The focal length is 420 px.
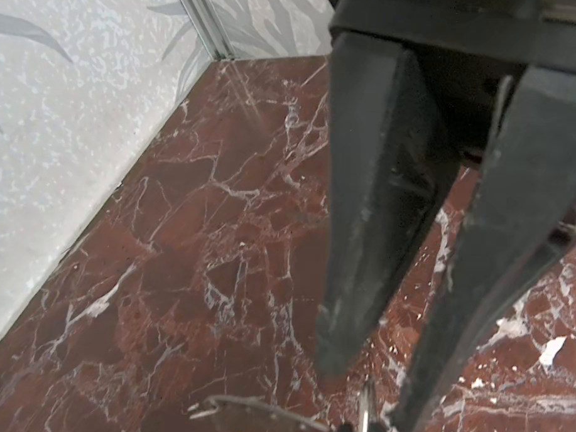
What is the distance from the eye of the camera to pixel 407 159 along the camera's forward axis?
0.110 meters

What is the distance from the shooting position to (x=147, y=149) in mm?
668

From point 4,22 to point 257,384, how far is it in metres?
0.492

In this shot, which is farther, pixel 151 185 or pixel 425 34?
pixel 151 185

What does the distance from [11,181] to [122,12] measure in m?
0.278

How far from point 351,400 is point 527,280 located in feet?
0.857

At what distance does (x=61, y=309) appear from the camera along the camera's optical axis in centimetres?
52.5

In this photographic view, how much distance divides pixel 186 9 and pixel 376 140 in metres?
0.774

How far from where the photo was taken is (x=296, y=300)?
0.412 metres

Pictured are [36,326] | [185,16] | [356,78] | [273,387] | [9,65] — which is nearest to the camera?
[356,78]

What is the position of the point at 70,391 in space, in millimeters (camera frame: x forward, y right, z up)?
(450, -200, -156)

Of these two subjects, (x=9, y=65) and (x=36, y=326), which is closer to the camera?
(x=36, y=326)

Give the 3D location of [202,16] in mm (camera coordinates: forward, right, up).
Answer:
(784, -143, 331)

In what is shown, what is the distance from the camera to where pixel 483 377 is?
303 mm

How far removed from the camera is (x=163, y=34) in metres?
0.740

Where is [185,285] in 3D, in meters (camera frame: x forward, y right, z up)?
(0.478, -0.103, -0.068)

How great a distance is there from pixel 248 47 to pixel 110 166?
12.89 inches

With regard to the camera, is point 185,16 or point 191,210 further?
point 185,16

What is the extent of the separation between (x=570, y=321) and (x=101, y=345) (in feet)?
1.448

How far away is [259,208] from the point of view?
508 mm

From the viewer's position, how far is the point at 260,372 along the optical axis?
0.381m

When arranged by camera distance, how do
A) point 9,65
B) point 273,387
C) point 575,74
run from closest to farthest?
point 575,74 < point 273,387 < point 9,65

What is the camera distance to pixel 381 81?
0.317 ft
